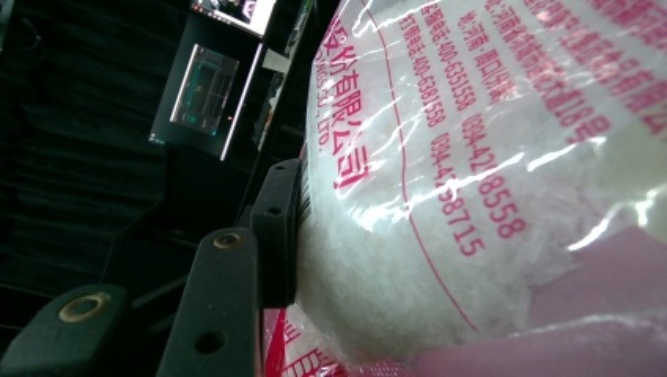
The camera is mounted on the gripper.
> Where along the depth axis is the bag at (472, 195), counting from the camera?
Estimated at 0.07 meters.
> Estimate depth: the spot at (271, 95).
Depth: 1.42 meters.
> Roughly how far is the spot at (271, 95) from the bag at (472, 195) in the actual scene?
The distance is about 1.44 meters.
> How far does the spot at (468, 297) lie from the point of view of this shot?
About 0.06 meters from the camera.
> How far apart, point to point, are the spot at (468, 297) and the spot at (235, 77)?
roughly 1.60 meters
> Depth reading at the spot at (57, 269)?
Looks like 1.78 meters.
